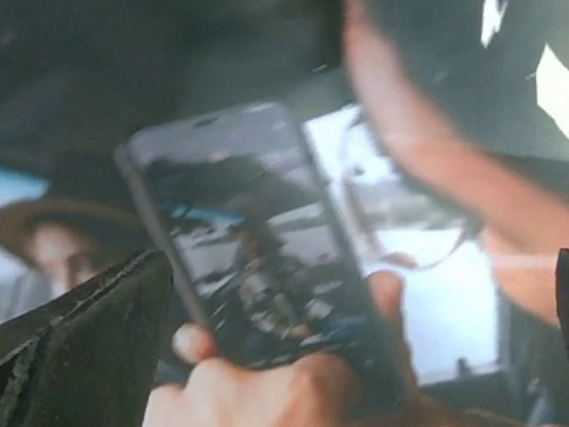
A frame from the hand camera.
* **real distance point <134, 289> to point <144, 151>:** 131mm.
* **point <196, 231> camera depth:** 261mm.
* **deeper object, point <82, 159> vs point <52, 416>:** Point <82, 159>.
* **d(point <503, 314>, point <52, 416>):** 188mm.
* **point <181, 385> to point <82, 159> straight line:** 103mm.
